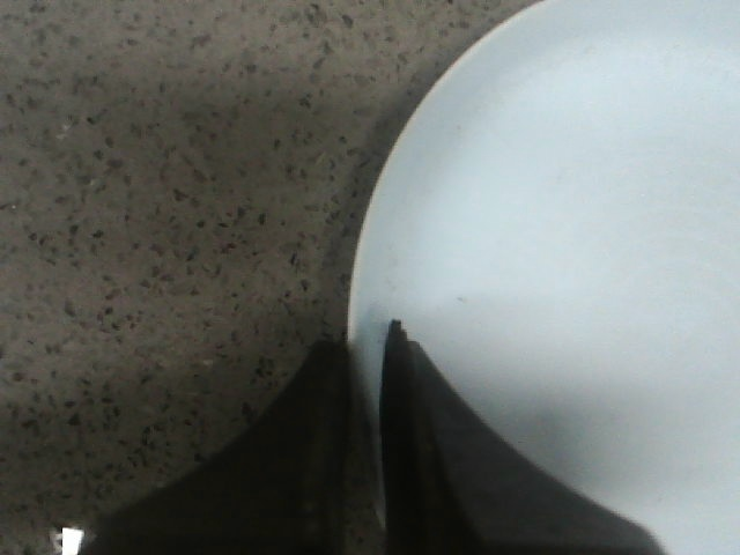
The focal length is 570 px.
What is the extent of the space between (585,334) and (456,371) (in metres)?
0.037

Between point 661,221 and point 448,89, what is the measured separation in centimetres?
7.0

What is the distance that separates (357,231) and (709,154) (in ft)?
0.343

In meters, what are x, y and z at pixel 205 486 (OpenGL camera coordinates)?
(-0.019, -0.027, -0.066)

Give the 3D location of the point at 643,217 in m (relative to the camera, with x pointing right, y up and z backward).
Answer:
(0.075, 0.009, -0.157)

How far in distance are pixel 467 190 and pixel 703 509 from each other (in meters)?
0.103

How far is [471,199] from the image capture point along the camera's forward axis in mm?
148

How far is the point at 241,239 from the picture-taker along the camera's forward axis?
0.137 meters

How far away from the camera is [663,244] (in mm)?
157

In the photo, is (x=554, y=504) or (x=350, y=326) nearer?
(x=554, y=504)

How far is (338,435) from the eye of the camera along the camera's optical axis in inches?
3.88

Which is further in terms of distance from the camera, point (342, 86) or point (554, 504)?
point (342, 86)

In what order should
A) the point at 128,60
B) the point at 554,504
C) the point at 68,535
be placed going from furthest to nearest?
the point at 128,60 > the point at 68,535 > the point at 554,504

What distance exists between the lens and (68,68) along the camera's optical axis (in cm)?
13.7

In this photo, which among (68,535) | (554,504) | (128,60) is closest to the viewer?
(554,504)

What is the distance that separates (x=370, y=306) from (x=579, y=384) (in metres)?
0.059

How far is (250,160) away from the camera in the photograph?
5.52 inches

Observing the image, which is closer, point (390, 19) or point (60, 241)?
point (60, 241)

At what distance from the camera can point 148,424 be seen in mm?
126

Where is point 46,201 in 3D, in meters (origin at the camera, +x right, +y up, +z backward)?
(-0.074, 0.011, -0.131)

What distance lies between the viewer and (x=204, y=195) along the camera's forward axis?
137mm

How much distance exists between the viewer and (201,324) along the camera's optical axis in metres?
0.132

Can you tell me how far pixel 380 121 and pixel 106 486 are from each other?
0.106 m
